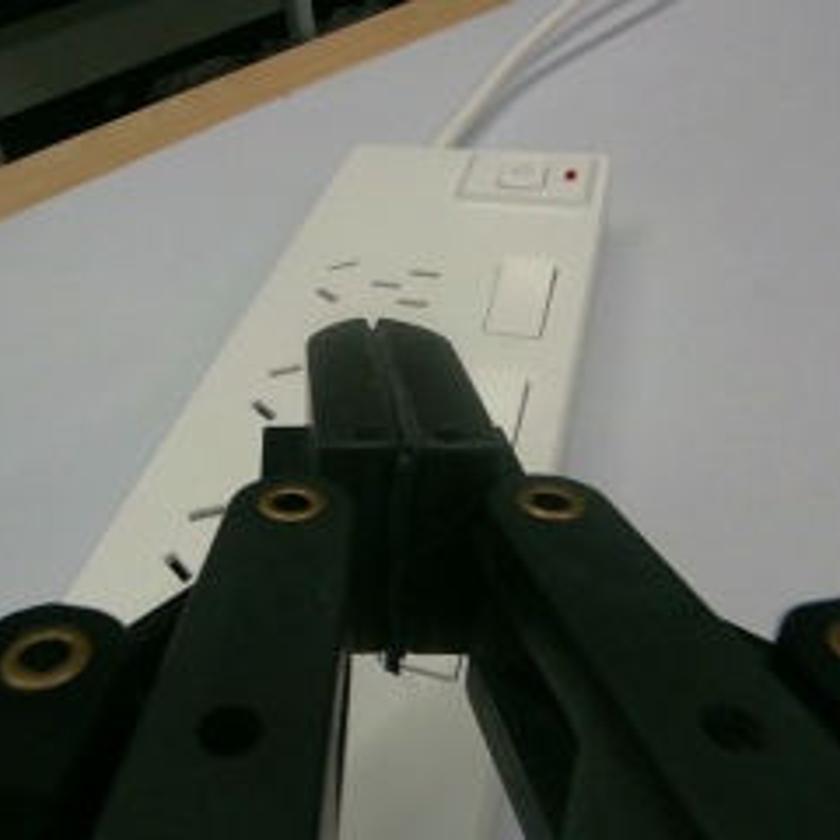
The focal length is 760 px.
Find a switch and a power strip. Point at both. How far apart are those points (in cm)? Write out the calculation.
Switch: pixel (526, 271), depth ≈ 20.5 cm
Power strip: pixel (449, 236), depth ≈ 22.2 cm
Offset in the image plane ≈ 2.2 cm
Depth offset = 22.2 - 20.5 = 1.7 cm
Straight-line distance = √(offset in the image plane² + depth offset²) = √(2.2² + 1.7²) = 2.8 cm
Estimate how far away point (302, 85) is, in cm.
40.3
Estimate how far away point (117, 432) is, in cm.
22.1
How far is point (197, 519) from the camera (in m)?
0.163
